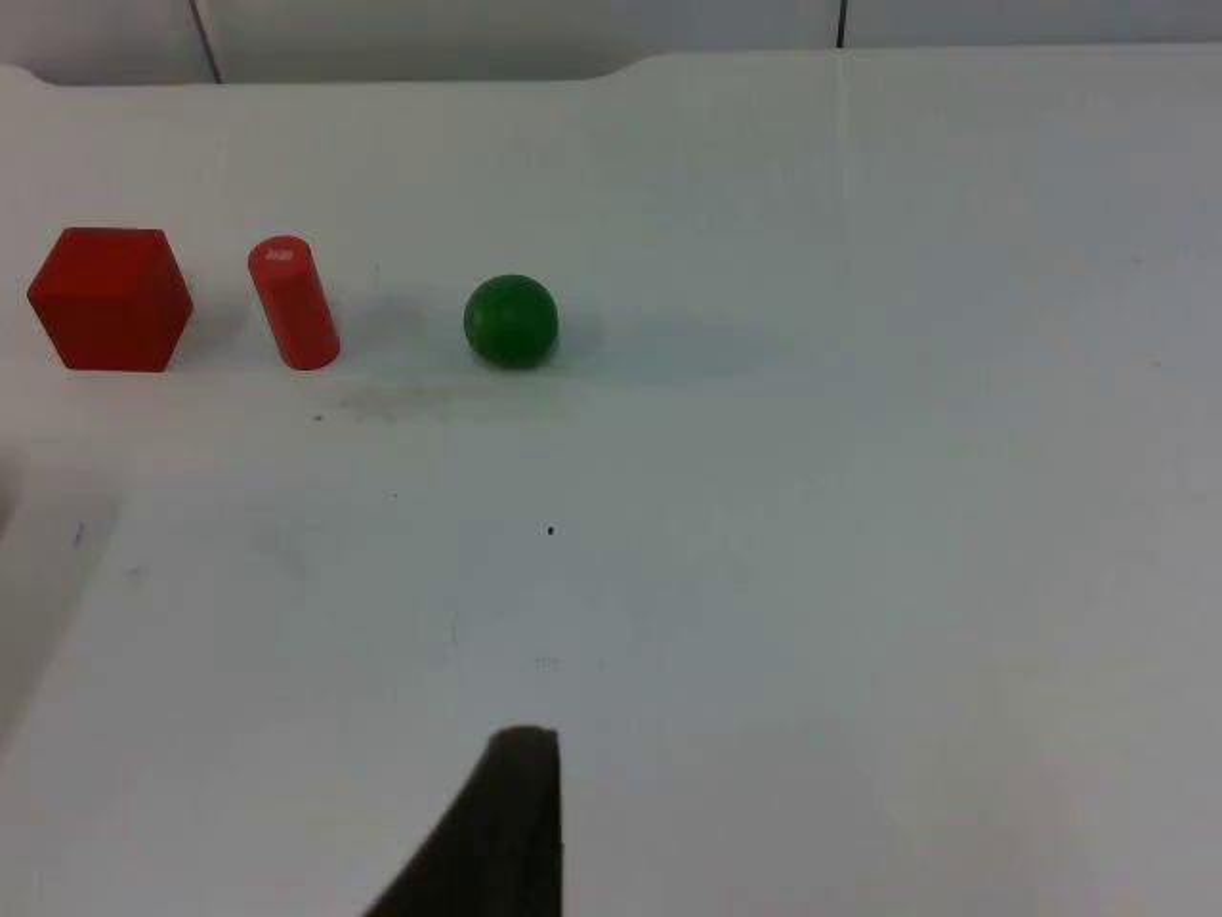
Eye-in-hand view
(1) Quick check: the red cylinder wider than 4.6 cm?
A. Yes B. No
Solution: B.
(2) How far do you reckon the red cube at column 111, row 295 is from the red cylinder at column 293, row 304?
A. 8.1 cm B. 16.3 cm
Solution: A.
(3) Looking at the picture, what's the actual width of the green ball?
A. 4.4 cm B. 7.2 cm
Solution: A.
(4) Can you tell how far the red cube is from the camera?
A. 209.8 cm B. 53.0 cm C. 417.4 cm D. 105.5 cm
Solution: B.
